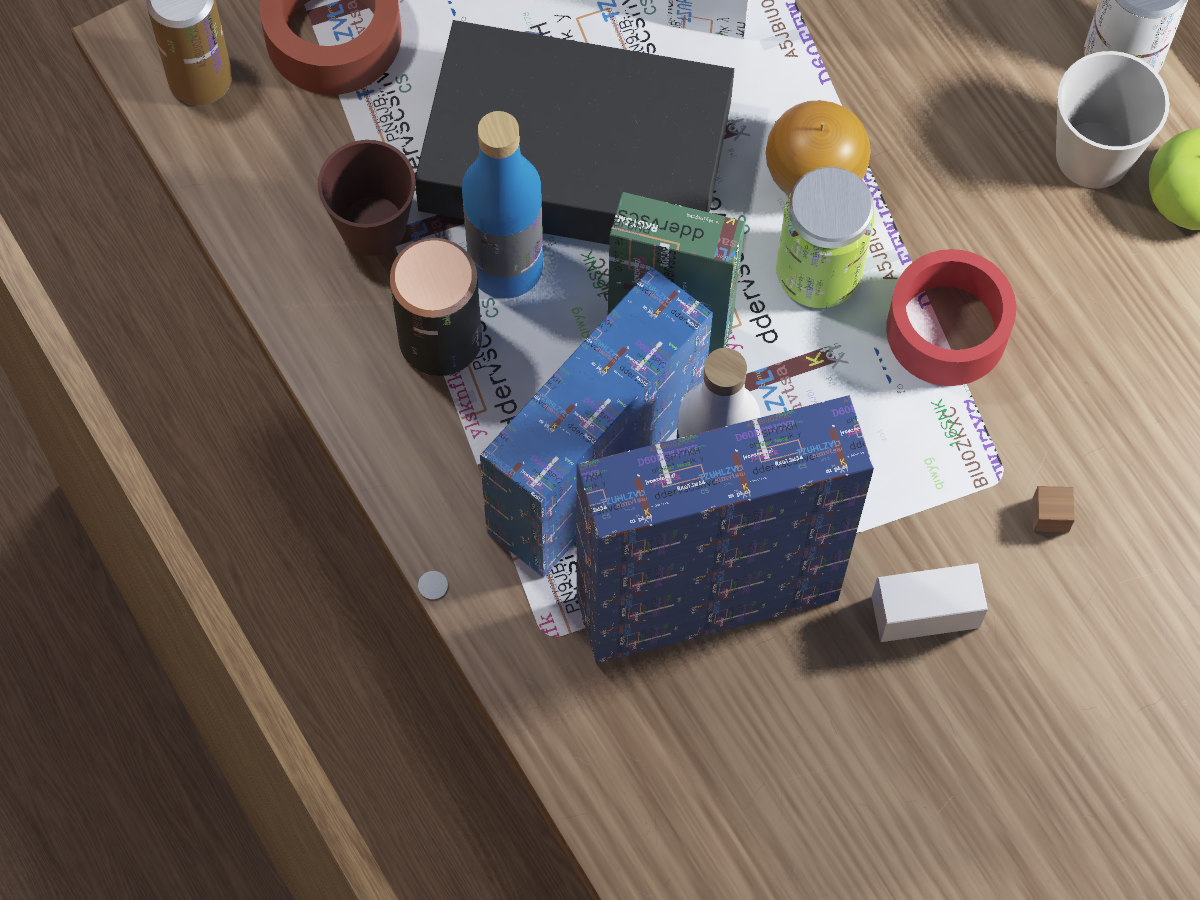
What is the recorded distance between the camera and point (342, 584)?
121.77 inches

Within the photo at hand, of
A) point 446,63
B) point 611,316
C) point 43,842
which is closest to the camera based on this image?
point 611,316

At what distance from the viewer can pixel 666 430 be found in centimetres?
220.1

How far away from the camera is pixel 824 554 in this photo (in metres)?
2.06

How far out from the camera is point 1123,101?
228.9 centimetres

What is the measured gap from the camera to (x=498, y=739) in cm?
214.9

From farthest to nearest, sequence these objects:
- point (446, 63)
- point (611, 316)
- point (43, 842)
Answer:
1. point (43, 842)
2. point (446, 63)
3. point (611, 316)

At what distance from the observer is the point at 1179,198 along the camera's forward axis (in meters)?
2.24

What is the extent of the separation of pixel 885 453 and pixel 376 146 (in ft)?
1.53

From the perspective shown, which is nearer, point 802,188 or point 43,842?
point 802,188

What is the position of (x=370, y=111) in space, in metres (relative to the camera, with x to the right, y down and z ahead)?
(-0.188, -0.277, 2.326)

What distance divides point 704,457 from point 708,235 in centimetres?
23.2

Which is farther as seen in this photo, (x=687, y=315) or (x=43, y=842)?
(x=43, y=842)

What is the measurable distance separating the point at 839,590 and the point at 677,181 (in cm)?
35.2

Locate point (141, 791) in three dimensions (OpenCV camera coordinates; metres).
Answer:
(-0.486, 0.362, 3.007)

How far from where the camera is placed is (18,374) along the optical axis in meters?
2.48

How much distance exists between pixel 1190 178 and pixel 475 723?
1.12 metres

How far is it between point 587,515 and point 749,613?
26.1 cm

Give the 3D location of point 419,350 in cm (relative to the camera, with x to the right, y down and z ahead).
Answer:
(-14.0, -7.7, 219.6)

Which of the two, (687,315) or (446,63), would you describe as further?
(446,63)

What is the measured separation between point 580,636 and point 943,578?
27.9 cm

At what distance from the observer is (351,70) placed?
7.547 feet

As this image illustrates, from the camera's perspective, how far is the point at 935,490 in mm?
2209
